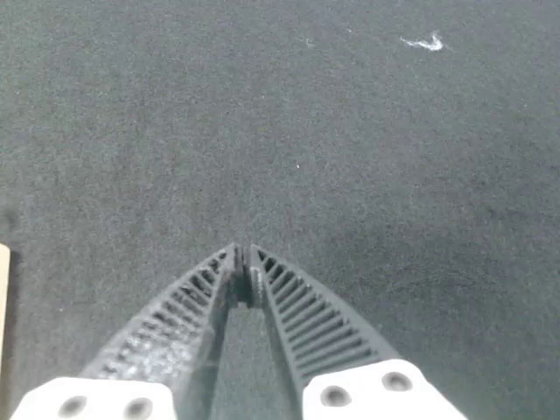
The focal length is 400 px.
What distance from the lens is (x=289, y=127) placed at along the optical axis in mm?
217

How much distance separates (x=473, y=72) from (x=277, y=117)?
0.113m

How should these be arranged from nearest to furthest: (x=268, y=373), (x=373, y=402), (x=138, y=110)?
(x=373, y=402) < (x=268, y=373) < (x=138, y=110)

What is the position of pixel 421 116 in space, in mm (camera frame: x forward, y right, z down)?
(214, 79, -47)

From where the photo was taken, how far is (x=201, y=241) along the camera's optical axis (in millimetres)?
194

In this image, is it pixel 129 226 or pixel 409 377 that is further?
pixel 129 226

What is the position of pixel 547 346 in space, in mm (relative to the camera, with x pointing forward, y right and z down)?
(167, 115, 60)

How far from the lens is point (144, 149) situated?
0.713 ft

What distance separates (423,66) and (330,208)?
103 millimetres

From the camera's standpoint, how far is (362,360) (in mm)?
86

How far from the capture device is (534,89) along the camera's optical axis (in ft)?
0.710

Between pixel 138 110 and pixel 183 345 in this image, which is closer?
pixel 183 345

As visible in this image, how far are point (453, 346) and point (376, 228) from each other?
6.0cm

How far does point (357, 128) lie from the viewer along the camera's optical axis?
0.214 meters

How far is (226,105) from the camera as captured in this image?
226 millimetres

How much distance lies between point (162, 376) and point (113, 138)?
6.76 inches

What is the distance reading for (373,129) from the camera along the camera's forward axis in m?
0.213

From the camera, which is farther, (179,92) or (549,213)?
(179,92)

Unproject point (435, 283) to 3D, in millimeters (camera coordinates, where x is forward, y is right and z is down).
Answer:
(180, 72, 36)

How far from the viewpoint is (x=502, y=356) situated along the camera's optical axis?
0.167 meters

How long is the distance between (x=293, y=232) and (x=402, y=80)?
0.109m

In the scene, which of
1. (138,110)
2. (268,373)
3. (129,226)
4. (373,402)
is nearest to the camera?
(373,402)

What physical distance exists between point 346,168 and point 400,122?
0.041 meters
